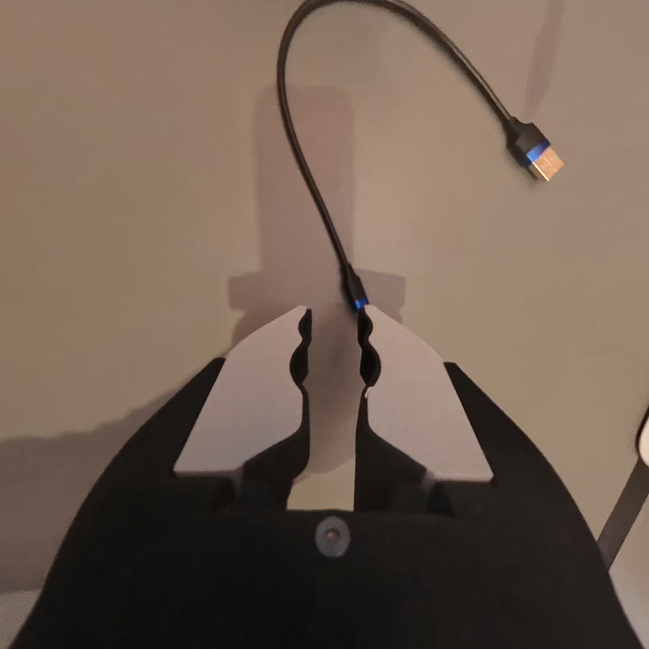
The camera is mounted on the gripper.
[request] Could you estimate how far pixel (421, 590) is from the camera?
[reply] 0.042 m
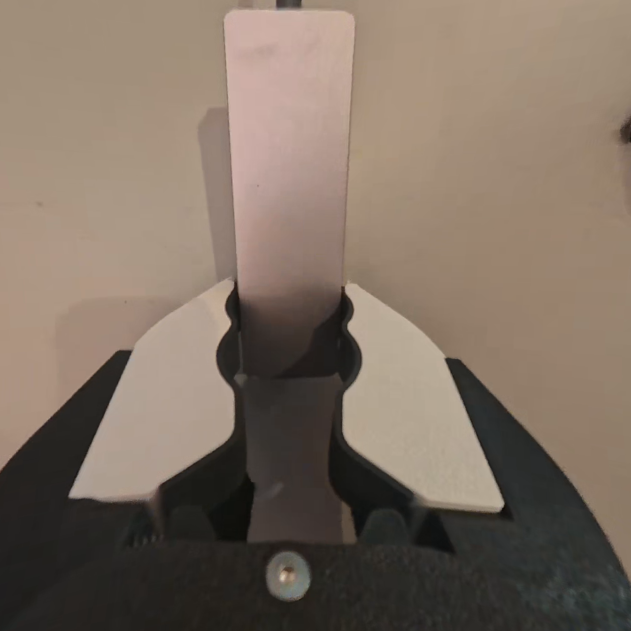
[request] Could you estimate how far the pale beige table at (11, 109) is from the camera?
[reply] 0.119 m
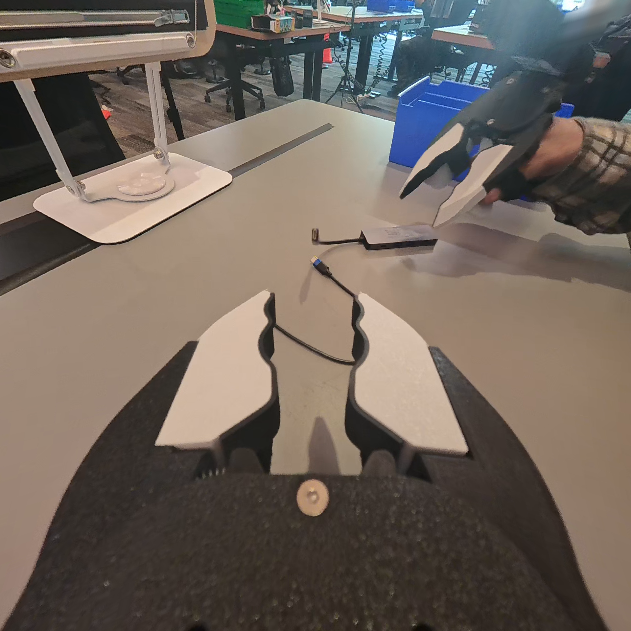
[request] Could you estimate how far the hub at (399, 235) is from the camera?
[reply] 0.350 m
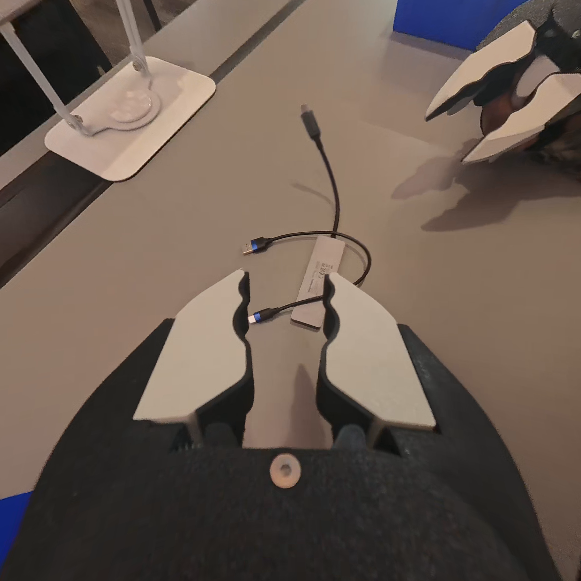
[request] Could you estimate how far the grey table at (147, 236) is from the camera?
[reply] 0.307 m
